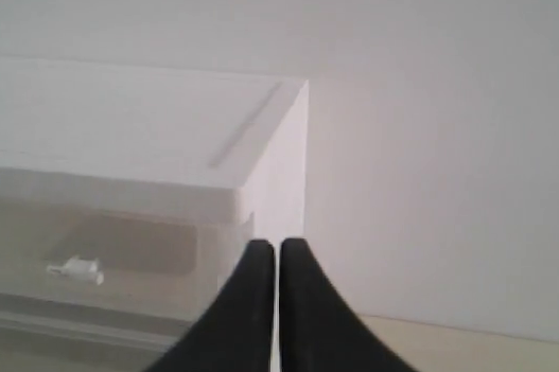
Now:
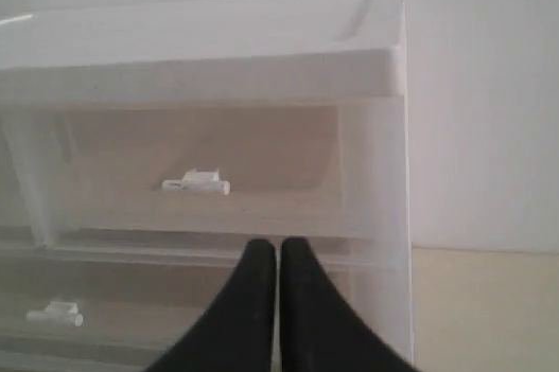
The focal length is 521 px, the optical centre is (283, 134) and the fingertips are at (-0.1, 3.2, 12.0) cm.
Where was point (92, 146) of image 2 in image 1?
out of view
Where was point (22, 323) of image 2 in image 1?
out of view
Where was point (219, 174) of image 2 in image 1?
[97, 264]
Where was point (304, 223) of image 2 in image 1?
[168, 308]
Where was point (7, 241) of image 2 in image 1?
out of view
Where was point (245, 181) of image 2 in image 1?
[119, 270]
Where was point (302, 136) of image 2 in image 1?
[170, 238]
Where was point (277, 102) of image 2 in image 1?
[144, 217]
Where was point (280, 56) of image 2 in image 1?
[150, 183]
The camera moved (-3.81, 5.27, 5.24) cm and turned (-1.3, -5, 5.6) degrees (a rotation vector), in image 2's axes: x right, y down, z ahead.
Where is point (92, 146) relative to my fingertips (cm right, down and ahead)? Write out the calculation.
Match in image 1: out of view, so can't triangulate
Depth by eye: about 25.3 cm
Right of the camera = (x - centre x) * depth / focal length = (92 - 283) * 25.3 / 521 = -9.3 cm
Down from the camera = (y - centre y) * depth / focal length = (146 - 134) * 25.3 / 521 = 0.6 cm
From the fingertips = (right, down, depth) - fingertips = (-9.3, 0.6, 25.3) - (-0.1, 3.2, 12.0) = (-9.2, -2.6, 13.3) cm
Between the fingers? no
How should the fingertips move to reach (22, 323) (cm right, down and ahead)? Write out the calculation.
Match in image 1: out of view, so can't triangulate
Depth by eye: about 30.3 cm
Right of the camera: about -15.0 cm
Down from the camera: about 10.9 cm
From the fingertips = (right, down, depth) - fingertips = (-15.0, 10.9, 30.3) - (-0.1, 3.2, 12.0) = (-14.9, 7.7, 18.3) cm
Between the fingers? no
